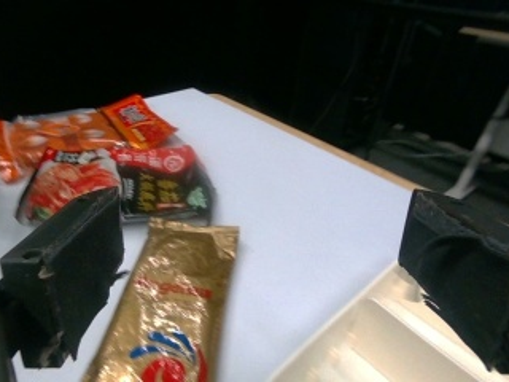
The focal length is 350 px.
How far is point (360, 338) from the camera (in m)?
0.26
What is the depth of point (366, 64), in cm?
165.2
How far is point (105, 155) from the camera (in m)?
0.45
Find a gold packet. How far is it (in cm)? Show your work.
Position in the image: (167, 317)
Edges: (123, 296), (221, 316)
Span in pixels = √((221 - 123)² + (316 - 296)²) = 100 px
Real span ≈ 8.2 cm
Distance = focal length · real span / span in pixels = 350 · 8.2 / 100 = 28.7 cm
